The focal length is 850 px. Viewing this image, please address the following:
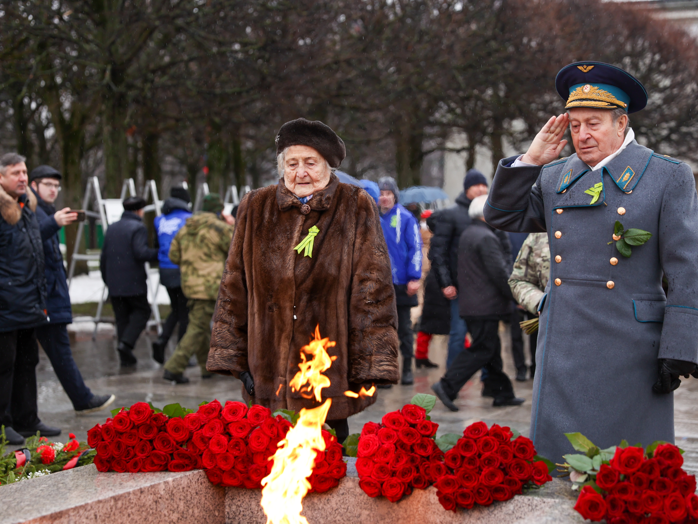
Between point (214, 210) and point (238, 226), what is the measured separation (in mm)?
5958

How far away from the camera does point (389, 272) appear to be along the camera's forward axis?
3940 mm

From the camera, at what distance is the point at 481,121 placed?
1028 inches

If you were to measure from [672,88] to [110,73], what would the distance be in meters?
22.6

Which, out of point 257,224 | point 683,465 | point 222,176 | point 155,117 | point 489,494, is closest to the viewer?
point 489,494

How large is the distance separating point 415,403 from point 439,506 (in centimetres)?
54

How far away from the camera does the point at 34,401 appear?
6387 millimetres

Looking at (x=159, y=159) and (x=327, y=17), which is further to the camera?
(x=159, y=159)

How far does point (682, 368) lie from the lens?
3051 mm

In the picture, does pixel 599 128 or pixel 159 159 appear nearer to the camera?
pixel 599 128

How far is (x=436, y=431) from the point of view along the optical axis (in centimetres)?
337

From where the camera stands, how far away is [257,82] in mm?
17432

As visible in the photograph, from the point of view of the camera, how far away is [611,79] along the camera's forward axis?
323cm

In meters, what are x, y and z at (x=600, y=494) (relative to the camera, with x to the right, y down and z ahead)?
(0.83, 0.77, 2.83)

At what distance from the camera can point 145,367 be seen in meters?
9.73

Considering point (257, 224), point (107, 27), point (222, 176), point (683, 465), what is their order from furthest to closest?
point (222, 176) > point (107, 27) > point (683, 465) > point (257, 224)

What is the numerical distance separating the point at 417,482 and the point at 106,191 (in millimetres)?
15624

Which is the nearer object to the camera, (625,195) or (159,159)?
(625,195)

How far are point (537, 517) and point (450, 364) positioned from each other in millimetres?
4997

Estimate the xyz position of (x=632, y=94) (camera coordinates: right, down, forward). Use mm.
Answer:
(1102, -652, 3312)

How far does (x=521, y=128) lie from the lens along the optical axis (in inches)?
1293

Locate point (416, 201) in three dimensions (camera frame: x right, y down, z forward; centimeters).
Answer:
(119, -107, 1507)

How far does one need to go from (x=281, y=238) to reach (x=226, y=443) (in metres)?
0.96
